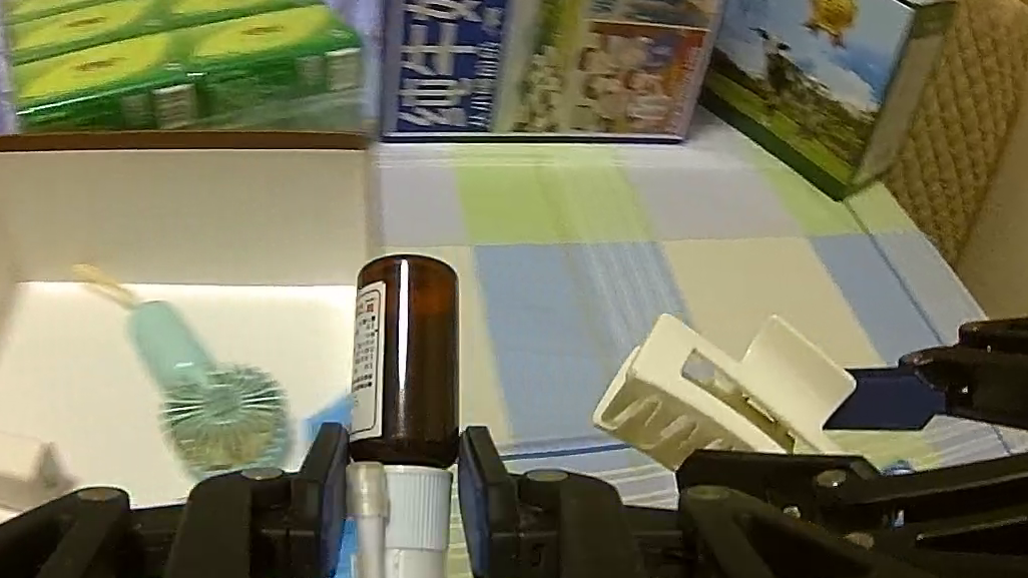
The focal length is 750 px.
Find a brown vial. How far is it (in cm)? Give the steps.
Location: (406, 317)
Opposite edges: (353, 358), (456, 362)
Apparent span = sqrt((456 - 353)**2 + (362 - 358)**2) = 103 px
Real span ~ 2.1 cm
Distance from the camera = focal length * real span / apparent span = 750 * 2.1 / 103 = 15.3 cm
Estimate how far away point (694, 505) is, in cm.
9.0
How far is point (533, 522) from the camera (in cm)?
9.8
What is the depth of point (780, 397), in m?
0.189
